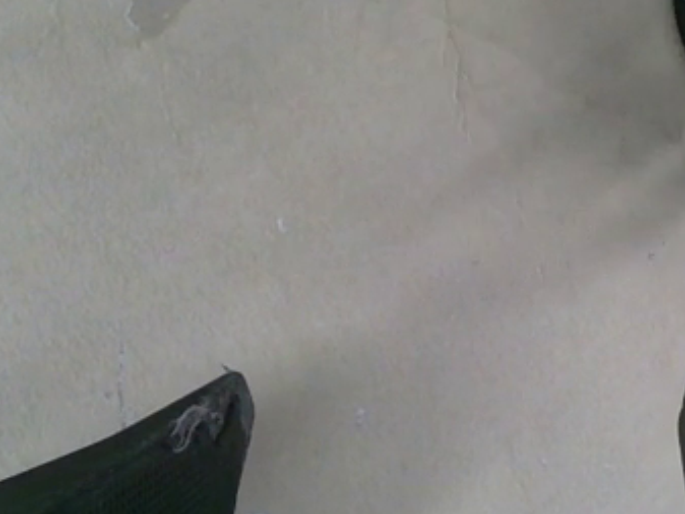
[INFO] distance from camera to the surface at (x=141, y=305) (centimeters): 24.0
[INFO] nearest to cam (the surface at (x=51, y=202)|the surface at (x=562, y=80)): surface at (x=51, y=202)
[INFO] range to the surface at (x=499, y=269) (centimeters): 26.9
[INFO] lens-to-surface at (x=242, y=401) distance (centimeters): 14.8
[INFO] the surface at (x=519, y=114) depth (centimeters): 29.1
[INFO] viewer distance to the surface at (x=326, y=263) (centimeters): 25.6
